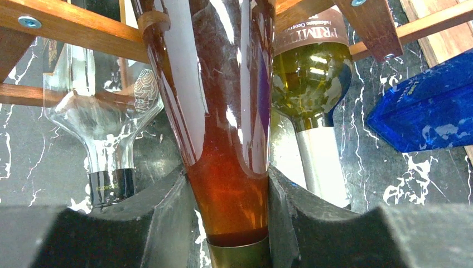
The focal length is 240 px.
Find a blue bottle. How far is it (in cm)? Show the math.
Pixel: (419, 118)
Endpoints: (418, 74), (426, 150)
Apparent size = sqrt((426 - 418)**2 + (150 - 74)**2) = 76 px
Physical size ~ 7.7 cm
Depth = focal length * physical size / apparent size = 240 * 7.7 / 76 = 24.3 cm
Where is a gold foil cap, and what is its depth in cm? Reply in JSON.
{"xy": [250, 256], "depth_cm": 11.5}
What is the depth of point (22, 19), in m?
0.097
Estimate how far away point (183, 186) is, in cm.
11.0
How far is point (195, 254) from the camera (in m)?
0.236
